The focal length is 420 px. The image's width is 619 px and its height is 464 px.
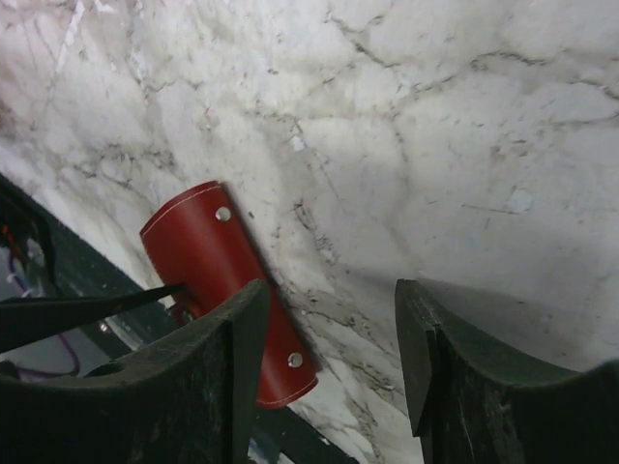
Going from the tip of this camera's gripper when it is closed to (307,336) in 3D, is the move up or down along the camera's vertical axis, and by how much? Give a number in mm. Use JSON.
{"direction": "down", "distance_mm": 31}

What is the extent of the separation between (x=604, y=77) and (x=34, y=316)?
0.195m

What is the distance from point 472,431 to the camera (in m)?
0.060

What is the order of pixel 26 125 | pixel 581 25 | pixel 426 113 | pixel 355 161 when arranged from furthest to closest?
pixel 26 125 → pixel 355 161 → pixel 426 113 → pixel 581 25

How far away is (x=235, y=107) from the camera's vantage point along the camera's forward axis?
17.5 cm

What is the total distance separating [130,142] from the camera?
24.2 cm

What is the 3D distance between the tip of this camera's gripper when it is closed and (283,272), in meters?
0.049

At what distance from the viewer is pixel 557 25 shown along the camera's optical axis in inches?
3.64

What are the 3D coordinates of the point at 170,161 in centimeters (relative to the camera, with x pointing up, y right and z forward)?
(3.6, -7.0, 22.2)

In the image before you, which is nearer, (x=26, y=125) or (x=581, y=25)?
(x=581, y=25)

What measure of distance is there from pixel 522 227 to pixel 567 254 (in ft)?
0.045

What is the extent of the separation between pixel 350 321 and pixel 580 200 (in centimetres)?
10.2

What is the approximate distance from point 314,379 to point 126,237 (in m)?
0.170

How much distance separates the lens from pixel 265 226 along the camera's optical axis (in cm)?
19.1

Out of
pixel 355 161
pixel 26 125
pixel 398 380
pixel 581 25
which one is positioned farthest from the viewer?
pixel 26 125

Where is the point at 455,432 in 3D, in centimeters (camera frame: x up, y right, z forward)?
(-3.5, 2.5, 6.9)

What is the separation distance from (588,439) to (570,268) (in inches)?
3.45

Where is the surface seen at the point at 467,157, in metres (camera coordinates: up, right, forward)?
(0.022, 0.046, 0.118)

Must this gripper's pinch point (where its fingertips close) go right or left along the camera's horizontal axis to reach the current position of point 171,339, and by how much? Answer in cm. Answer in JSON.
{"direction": "left", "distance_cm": 3.8}

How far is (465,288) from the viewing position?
13.4 cm

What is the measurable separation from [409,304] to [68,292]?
15.17 inches

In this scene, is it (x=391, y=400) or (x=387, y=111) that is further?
(x=391, y=400)

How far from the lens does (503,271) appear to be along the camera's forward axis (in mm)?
123

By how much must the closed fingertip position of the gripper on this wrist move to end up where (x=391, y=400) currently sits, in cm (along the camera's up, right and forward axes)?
(-5.4, 2.7, 2.9)

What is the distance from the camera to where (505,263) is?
0.399ft

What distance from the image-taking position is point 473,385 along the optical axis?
0.060 m

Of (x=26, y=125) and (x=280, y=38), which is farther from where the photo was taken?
(x=26, y=125)
